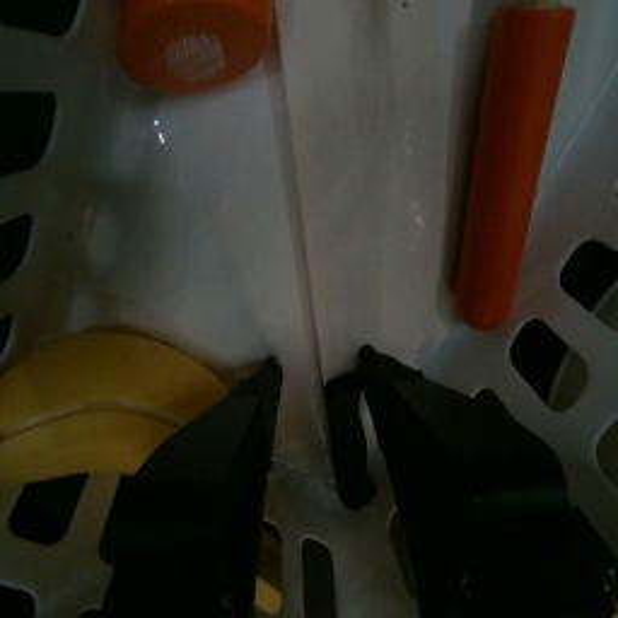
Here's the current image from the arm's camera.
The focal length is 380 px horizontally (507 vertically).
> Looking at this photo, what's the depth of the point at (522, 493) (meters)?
~0.071 meters
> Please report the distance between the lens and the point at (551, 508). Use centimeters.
~7.1 centimeters
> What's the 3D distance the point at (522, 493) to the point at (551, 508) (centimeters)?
~0.6 centimeters
